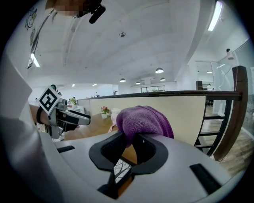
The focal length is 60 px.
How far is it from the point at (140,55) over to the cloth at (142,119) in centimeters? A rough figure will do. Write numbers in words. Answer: Four hundred thirty-four centimetres.
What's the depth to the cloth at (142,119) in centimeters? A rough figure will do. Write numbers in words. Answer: Nine centimetres.
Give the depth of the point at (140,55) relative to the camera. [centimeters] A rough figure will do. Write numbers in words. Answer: Three hundred twenty-six centimetres.
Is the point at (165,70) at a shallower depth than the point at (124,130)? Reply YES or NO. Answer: NO.
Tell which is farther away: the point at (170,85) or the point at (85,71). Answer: The point at (170,85).
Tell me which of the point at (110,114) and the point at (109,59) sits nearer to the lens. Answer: The point at (110,114).
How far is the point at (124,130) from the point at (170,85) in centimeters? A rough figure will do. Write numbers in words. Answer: Six hundred twelve centimetres.
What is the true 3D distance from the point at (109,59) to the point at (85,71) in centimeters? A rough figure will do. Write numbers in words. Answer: Two hundred centimetres.
